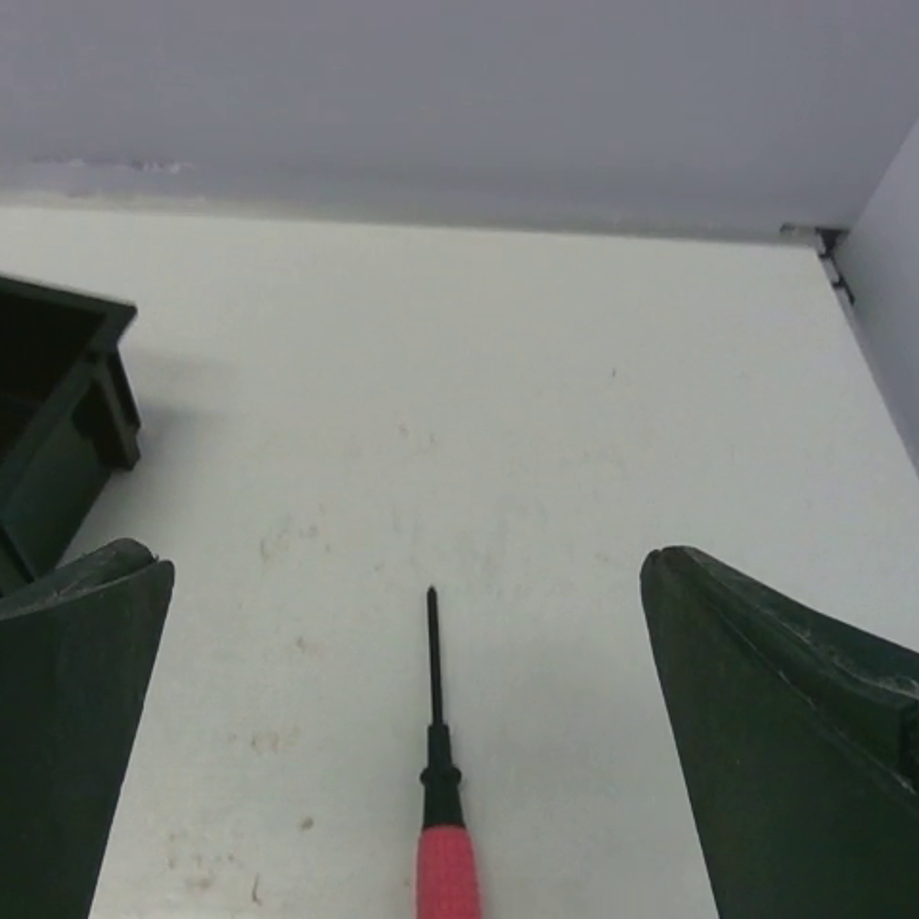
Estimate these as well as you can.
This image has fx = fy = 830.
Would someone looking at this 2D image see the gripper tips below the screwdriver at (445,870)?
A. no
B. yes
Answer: A. no
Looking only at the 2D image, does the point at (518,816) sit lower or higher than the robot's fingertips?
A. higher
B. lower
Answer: B. lower
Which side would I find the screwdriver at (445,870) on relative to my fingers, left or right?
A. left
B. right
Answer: B. right
